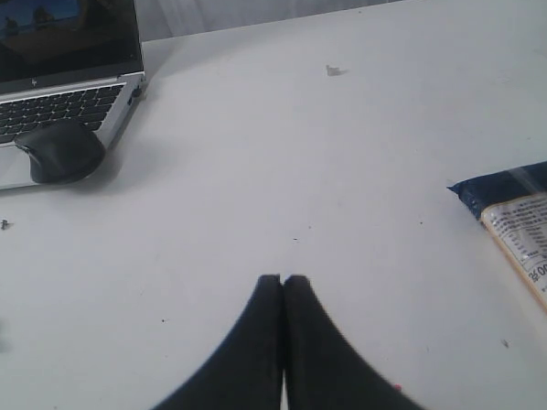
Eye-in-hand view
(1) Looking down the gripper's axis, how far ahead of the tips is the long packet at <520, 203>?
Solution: It's 17.0 centimeters.
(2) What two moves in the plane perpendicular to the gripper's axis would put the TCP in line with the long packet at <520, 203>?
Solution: Move 15.6 centimeters to the right and 4.1 centimeters down.
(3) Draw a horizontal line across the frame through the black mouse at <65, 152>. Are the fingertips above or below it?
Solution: The fingertips appear below the black mouse at <65, 152> in the frame.
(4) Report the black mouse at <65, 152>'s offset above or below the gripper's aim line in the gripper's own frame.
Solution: Shift 4.1 centimeters down.
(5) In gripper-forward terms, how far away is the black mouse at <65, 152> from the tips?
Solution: Roughly 28.8 centimeters ahead of the tips.
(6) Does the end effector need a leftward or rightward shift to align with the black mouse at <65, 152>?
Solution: From what I can see, left.
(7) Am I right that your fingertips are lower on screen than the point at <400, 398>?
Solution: No.
